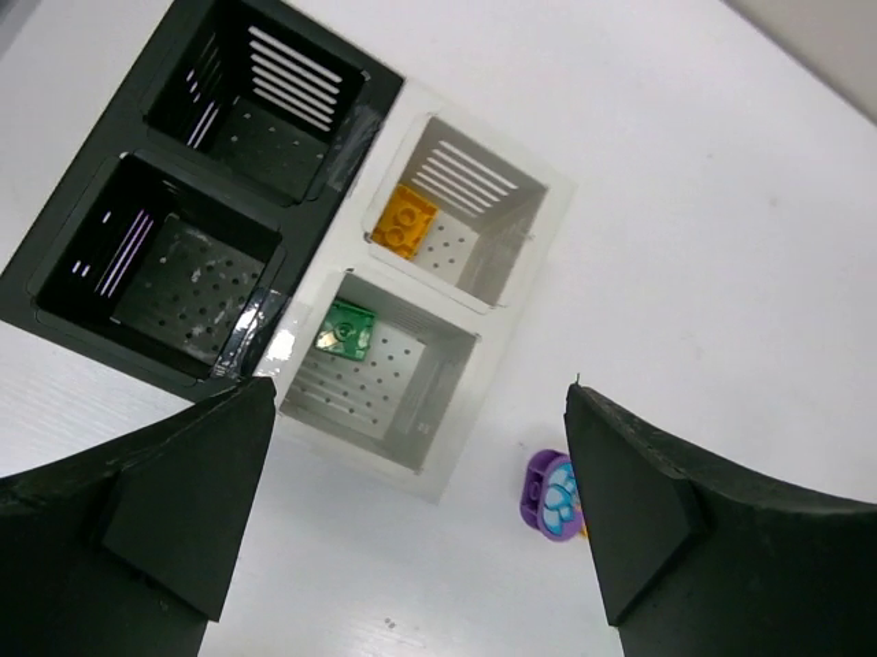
(1) To find the black container at pixel (236,204) in a copy of this photo rotated 180 degrees, should you look on the left or right?
Solution: right
(2) Going by the picture, should the black container at pixel (236,204) be shifted right or left to make it less off-centre?
Solution: right
